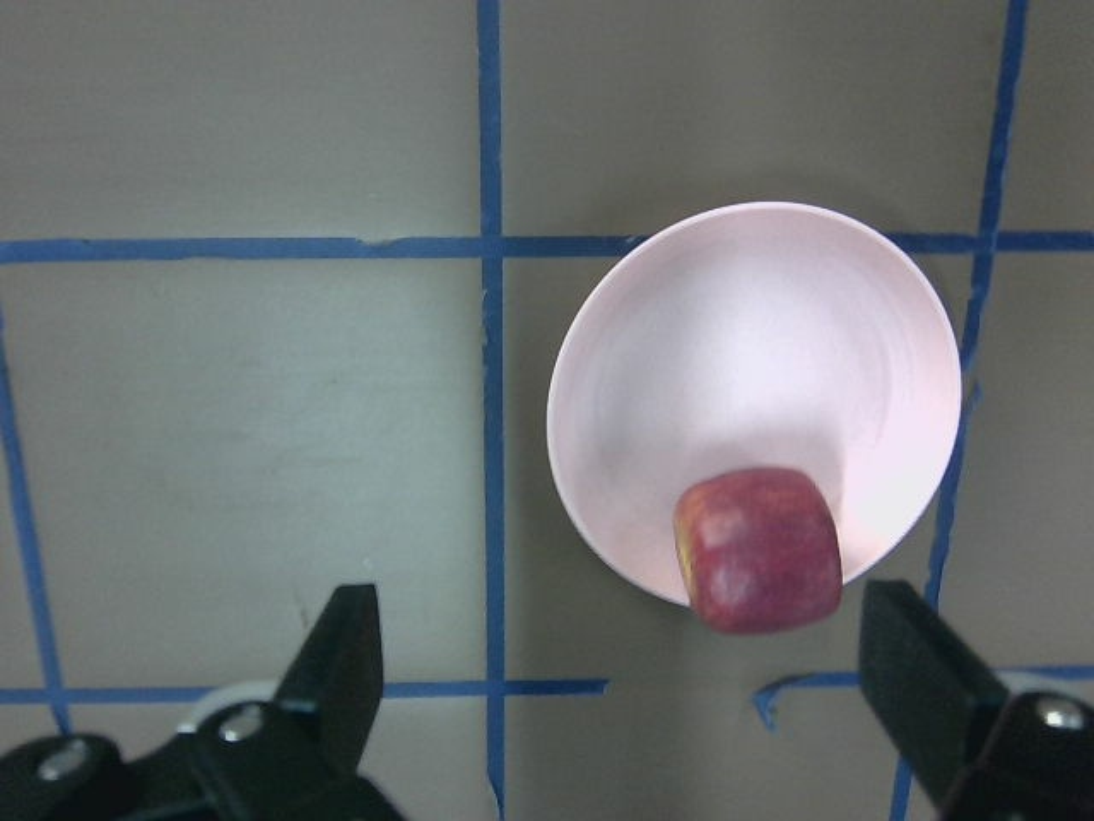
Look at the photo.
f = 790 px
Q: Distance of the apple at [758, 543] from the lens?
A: 13.8 in.
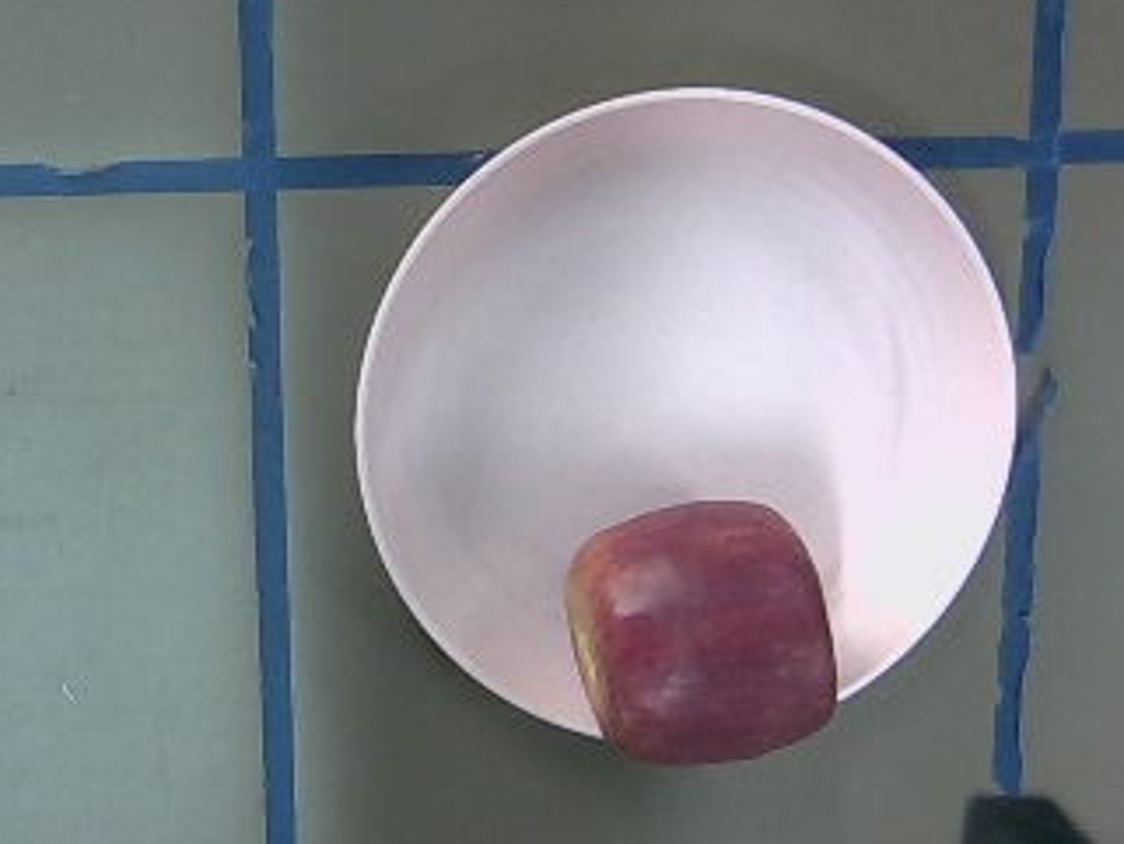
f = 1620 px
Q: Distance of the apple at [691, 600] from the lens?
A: 17.6 in.
